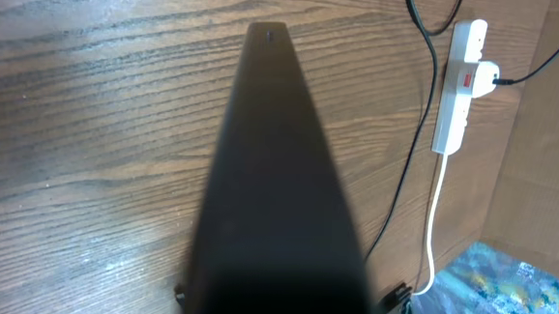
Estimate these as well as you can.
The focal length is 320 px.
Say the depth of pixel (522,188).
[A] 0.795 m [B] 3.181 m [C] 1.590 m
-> A
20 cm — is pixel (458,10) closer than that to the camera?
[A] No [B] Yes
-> A
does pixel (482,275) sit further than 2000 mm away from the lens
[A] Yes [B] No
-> B
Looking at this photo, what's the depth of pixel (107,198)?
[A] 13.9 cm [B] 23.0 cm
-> B
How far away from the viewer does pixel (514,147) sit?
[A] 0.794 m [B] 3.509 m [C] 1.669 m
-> A
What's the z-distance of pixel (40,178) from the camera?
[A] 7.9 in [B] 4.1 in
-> A
